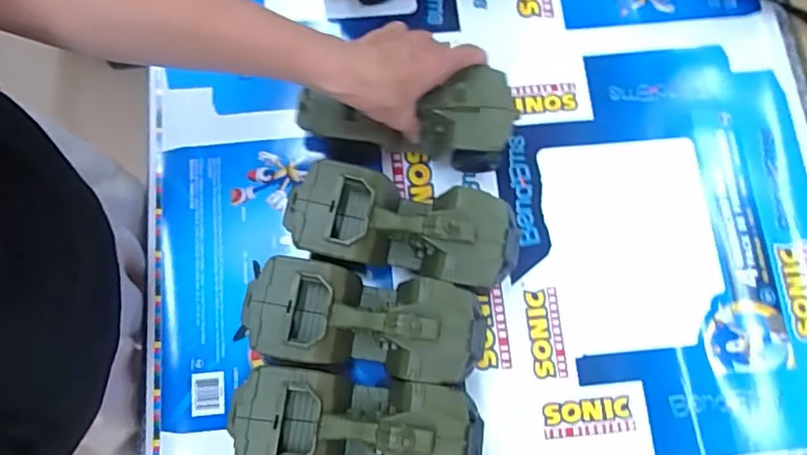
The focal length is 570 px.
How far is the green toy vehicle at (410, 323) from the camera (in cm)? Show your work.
Endpoints: (244, 303), (484, 340)
True size ≈ 20.1 cm
Size in pixels = √((484 - 244)² + (340 - 303)²) = 243 px
Depth = focal length · true size / size in pixels = 570 · 20.1 / 243 = 47.1 cm
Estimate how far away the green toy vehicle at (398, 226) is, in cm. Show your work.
Endpoints: (288, 197), (518, 250)
True size ≈ 20.2 cm
Size in pixels = √((518 - 288)² + (250 - 197)²) = 236 px
Depth = focal length · true size / size in pixels = 570 · 20.2 / 236 = 48.8 cm
